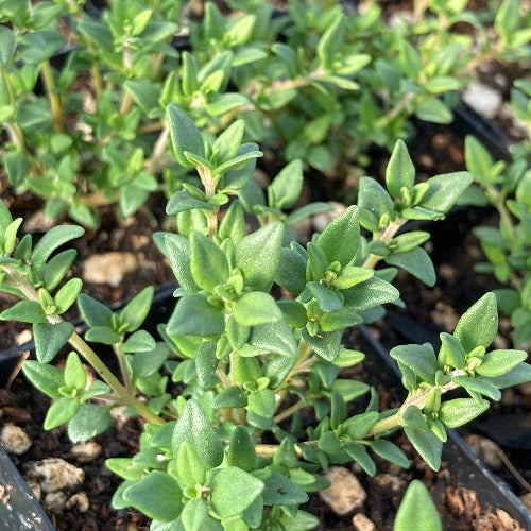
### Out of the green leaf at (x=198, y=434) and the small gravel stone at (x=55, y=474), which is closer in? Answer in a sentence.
Looking at the green leaf at (x=198, y=434) and the small gravel stone at (x=55, y=474), the camera sits closer to the green leaf.

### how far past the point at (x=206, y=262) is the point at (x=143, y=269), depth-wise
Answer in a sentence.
The extra depth of the point at (x=143, y=269) over the point at (x=206, y=262) is 7.9 centimetres.

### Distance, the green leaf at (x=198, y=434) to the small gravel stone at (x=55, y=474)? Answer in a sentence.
Measured in 3D, the distance from the green leaf at (x=198, y=434) to the small gravel stone at (x=55, y=474) is 4.7 centimetres.

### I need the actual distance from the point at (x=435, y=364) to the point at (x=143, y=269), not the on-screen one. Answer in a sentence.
The distance from the point at (x=435, y=364) to the point at (x=143, y=269) is 8.3 centimetres.

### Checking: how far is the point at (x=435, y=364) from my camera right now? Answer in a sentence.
The distance between the lens and the point at (x=435, y=364) is 17.9 centimetres.

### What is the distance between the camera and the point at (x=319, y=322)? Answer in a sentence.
Looking through the camera, the point at (x=319, y=322) is about 17.4 centimetres away.

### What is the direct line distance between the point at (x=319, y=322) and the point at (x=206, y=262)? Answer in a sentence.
The 3D distance between the point at (x=319, y=322) and the point at (x=206, y=262) comes to 2.1 centimetres.

